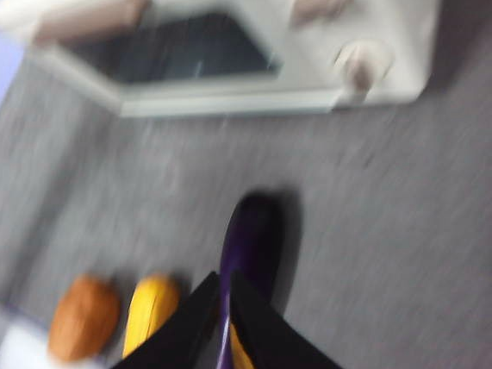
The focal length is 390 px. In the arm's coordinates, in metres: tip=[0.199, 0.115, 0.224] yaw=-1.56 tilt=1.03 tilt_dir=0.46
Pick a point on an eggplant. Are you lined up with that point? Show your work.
Eggplant: pixel (250, 243)
Spot straight below the gripper: (394, 352)
Error right in the image ≈ -0.080 m
Error up in the image ≈ 0.079 m
Image right, in the arm's axes = (cos(yaw), sin(yaw)) = (cos(-1.56), sin(-1.56)) = (0.011, -1.000)
Image up, in the arm's axes = (-sin(yaw), cos(yaw)) = (1.000, 0.011)
Move = error right × image right + error up × image up = -0.080 × (0.011, -1.000) + 0.079 × (1.000, 0.011) = (0.078, 0.081) m
Target = tip + move = (0.199, 0.115) + (0.078, 0.081) = (0.277, 0.196) m
Distance to move = √(0.078² + 0.081²) = 0.112 m
Lined up (within 0.02 m)? 0.112 ≥ 0.02, so no
